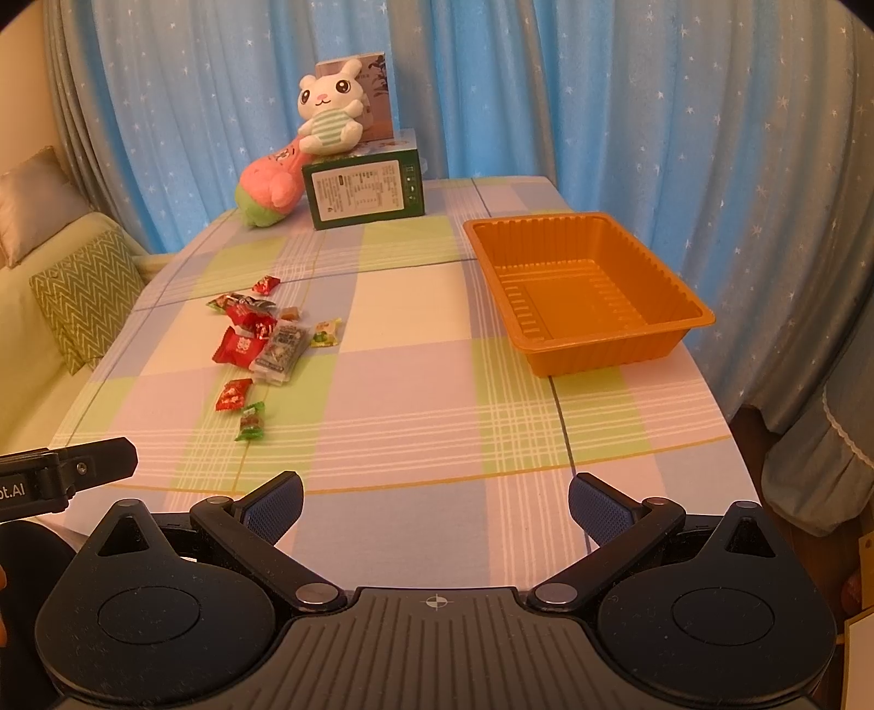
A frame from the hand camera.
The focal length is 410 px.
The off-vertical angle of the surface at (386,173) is 3 degrees.
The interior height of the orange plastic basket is 6.4 cm.
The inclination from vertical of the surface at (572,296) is 90 degrees.
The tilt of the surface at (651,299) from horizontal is 75 degrees.
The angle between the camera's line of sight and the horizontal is 41 degrees.
